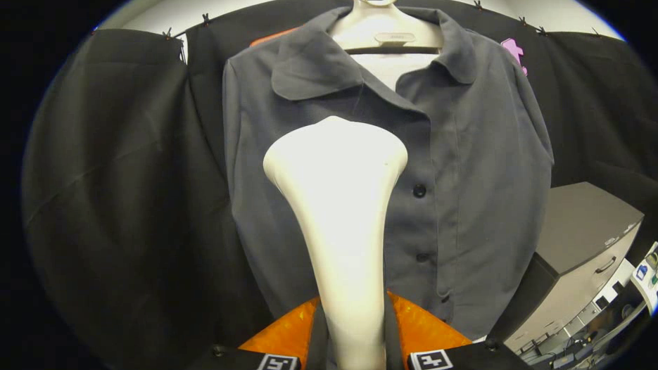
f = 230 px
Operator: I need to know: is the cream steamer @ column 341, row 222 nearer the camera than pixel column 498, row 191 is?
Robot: Yes.
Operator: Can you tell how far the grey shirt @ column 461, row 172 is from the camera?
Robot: In camera coordinates, the grey shirt @ column 461, row 172 has a depth of 267 mm.
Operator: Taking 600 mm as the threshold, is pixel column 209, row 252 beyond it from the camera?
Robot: Yes.
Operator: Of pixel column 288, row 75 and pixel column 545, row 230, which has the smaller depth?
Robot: Between pixel column 545, row 230 and pixel column 288, row 75, the nearer to the camera turns out to be pixel column 288, row 75.
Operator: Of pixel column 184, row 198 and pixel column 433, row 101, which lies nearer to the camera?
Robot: Between pixel column 184, row 198 and pixel column 433, row 101, the one that comes first in depth is pixel column 433, row 101.
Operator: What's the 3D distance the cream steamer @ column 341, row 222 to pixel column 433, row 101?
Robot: The Euclidean distance from the cream steamer @ column 341, row 222 to pixel column 433, row 101 measures 226 mm.
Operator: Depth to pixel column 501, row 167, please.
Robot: From where the picture was taken, pixel column 501, row 167 is about 263 mm away.
